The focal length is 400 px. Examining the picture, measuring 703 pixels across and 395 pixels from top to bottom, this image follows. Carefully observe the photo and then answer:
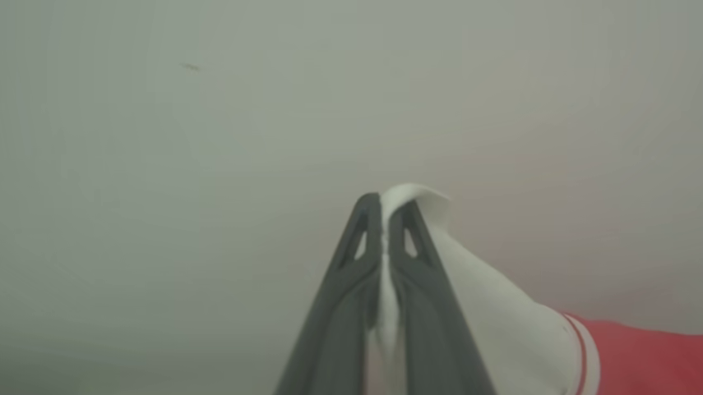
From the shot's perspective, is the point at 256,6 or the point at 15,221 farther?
the point at 15,221

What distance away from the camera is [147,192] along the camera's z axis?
0.31 metres

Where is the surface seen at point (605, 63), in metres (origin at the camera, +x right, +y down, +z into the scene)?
(0.163, -0.087, 0.236)

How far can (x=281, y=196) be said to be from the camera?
30.5cm

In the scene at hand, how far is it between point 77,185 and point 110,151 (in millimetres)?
43

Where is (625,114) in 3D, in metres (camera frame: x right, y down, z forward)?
(0.189, -0.057, 0.252)

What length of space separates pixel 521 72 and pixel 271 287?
25.7cm

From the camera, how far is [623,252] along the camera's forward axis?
310mm

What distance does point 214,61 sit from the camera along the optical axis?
0.849 ft

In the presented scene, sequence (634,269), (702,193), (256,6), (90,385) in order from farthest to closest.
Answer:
(90,385) → (634,269) → (702,193) → (256,6)

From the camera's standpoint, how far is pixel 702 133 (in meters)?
0.25

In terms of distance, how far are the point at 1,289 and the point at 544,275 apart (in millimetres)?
458

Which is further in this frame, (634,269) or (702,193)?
(634,269)

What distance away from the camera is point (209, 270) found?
347mm

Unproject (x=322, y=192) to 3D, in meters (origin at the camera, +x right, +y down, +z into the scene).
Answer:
(-0.021, -0.004, 0.301)

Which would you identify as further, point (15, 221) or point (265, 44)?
point (15, 221)

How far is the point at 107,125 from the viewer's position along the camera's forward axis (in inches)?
11.34

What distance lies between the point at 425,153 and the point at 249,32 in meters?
0.14

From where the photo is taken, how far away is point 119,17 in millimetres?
250

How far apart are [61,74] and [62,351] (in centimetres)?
26.4

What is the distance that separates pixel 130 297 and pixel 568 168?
369 mm

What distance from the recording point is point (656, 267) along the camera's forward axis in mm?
316

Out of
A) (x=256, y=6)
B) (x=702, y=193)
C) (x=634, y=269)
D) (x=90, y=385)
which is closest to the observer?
(x=256, y=6)
